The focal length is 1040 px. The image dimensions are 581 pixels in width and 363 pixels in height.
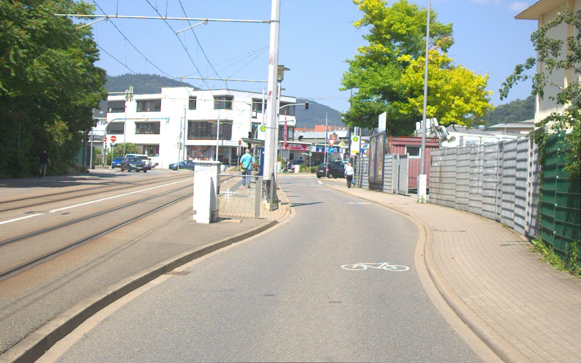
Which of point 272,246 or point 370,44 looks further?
point 370,44

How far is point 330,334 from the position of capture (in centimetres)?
913

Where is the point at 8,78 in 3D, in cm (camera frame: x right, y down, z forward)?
(-1173, -416, 4351)

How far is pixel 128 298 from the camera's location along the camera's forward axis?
441 inches

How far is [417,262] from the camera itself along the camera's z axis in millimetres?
15840

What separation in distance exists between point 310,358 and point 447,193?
100ft

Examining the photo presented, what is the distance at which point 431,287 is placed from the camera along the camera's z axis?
12718 millimetres

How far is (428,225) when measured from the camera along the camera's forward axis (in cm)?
2511

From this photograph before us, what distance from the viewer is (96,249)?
1530 cm

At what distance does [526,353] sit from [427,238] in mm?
12860

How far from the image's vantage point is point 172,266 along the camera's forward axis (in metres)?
13.9

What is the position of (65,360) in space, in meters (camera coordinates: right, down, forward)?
(-1.66, 1.35, 7.72)

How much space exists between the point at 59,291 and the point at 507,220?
1833 cm

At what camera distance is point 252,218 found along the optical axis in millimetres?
24278

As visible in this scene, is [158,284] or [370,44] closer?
[158,284]

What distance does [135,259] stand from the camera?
46.5 feet

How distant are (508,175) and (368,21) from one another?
4680 centimetres

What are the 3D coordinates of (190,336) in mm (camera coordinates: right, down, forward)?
(-838, 1353, 8895)

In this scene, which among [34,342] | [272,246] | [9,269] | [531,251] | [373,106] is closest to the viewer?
[34,342]

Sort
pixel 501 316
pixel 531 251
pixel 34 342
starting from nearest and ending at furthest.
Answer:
1. pixel 34 342
2. pixel 501 316
3. pixel 531 251

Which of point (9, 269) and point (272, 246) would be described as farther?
point (272, 246)

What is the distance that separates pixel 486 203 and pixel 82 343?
23368mm

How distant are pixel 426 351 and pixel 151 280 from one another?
16.4ft
